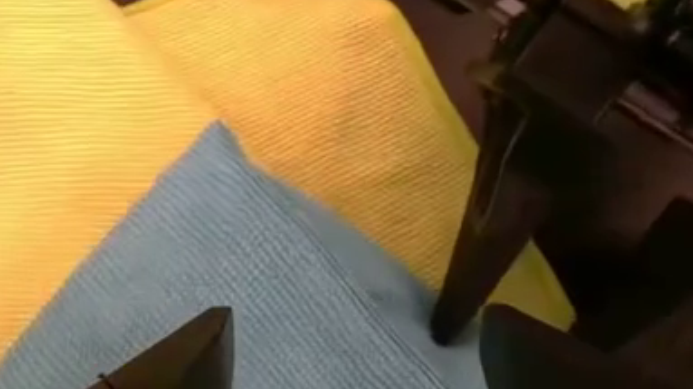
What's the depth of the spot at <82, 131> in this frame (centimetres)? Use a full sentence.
From the lens, the spot at <82, 131> is about 18 cm away.

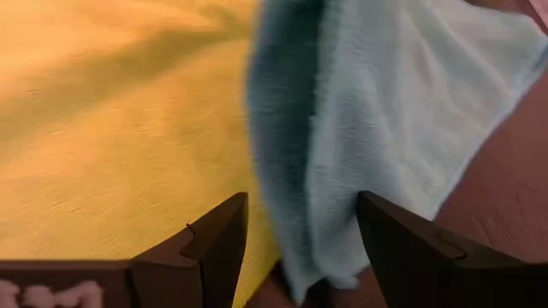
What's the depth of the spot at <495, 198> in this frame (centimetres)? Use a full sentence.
From the lens, the spot at <495, 198> is about 16 cm away.

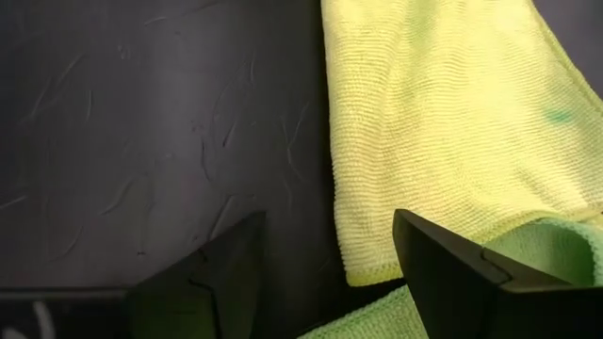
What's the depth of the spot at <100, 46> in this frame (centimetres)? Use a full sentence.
From the lens, the spot at <100, 46> is about 12 cm away.

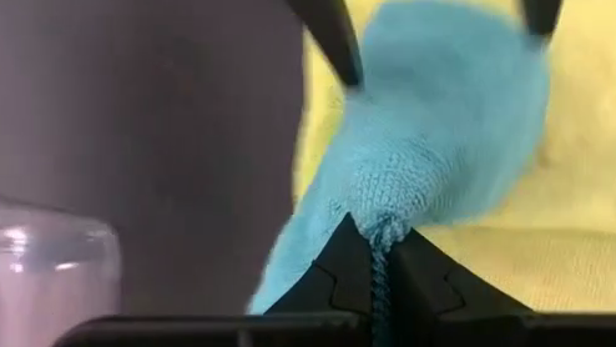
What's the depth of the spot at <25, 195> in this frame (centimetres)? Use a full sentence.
From the lens, the spot at <25, 195> is about 32 cm away.

